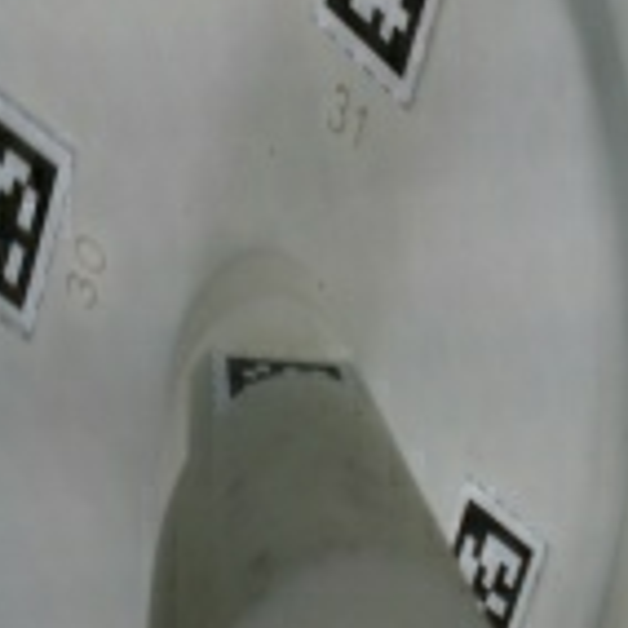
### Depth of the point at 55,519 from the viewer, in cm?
15.9 cm or so.

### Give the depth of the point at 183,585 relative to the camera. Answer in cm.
7.6 cm from the camera.

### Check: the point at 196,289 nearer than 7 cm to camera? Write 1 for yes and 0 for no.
0

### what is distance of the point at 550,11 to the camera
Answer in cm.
The point at 550,11 sits about 15.7 cm away.

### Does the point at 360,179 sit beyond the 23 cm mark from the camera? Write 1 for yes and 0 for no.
0

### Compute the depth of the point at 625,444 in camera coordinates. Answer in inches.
6.8 in, roughly.

